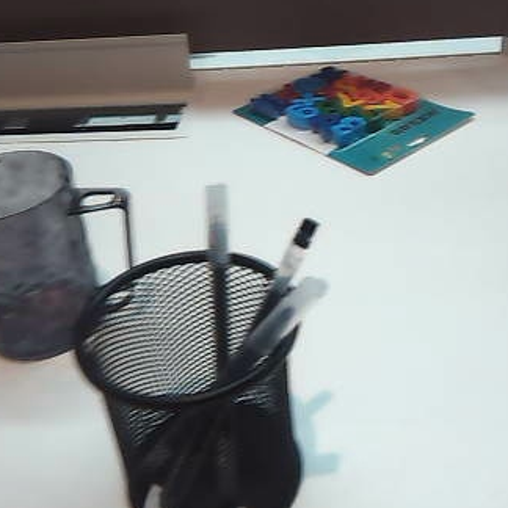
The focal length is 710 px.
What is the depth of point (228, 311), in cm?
30.7
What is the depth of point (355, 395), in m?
0.370
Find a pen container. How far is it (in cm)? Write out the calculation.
Location: (201, 435)
Edges: (113, 433), (286, 369)
Size in pixels = sqrt((286 - 113)**2 + (433 - 369)**2) = 184 px
Actual size ~ 7.2 cm
Depth = focal length * actual size / size in pixels = 710 * 7.2 / 184 = 27.8 cm
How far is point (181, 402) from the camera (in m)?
0.247
